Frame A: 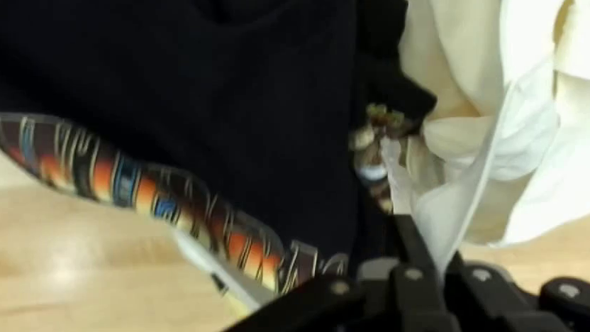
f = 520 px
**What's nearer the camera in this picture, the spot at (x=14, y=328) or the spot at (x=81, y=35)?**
It looks like the spot at (x=81, y=35) is nearer.

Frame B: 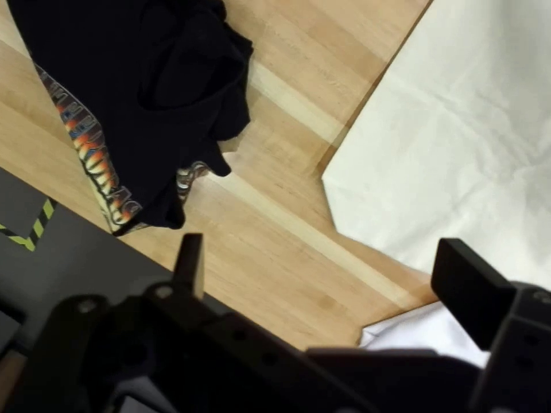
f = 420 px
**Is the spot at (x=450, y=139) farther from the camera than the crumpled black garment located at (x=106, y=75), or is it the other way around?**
It would be the spot at (x=450, y=139).

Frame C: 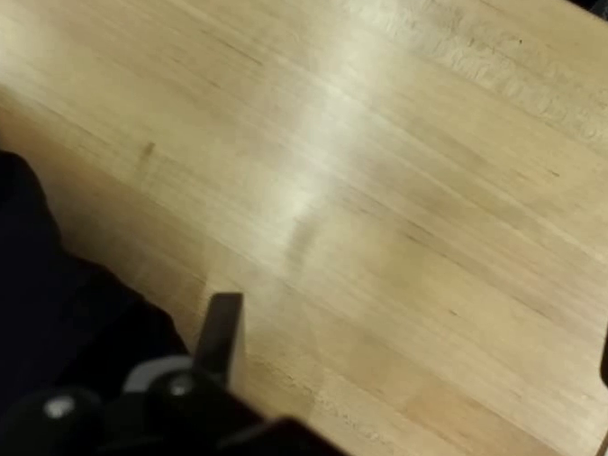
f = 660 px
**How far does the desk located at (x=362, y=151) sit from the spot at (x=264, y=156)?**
Straight line: 49 millimeters.

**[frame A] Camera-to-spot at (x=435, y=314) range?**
Close to 102 millimeters.

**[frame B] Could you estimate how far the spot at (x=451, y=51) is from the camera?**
It's roughly 438 millimeters from the lens.

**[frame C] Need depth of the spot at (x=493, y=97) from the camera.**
About 309 millimeters from the camera.

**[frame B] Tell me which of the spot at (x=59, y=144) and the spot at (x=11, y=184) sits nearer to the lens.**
The spot at (x=59, y=144) is closest.

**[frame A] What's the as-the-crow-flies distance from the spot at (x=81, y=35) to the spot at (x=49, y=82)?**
About 30 millimeters, straight-line.

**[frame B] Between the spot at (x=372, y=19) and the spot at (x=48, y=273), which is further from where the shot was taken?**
It would be the spot at (x=48, y=273).

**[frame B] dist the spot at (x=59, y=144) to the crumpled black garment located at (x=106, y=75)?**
Best guess: 175 millimeters.

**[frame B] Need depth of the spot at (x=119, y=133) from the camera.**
Around 412 millimeters.

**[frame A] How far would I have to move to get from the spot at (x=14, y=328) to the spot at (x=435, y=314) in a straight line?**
430 millimeters or so.

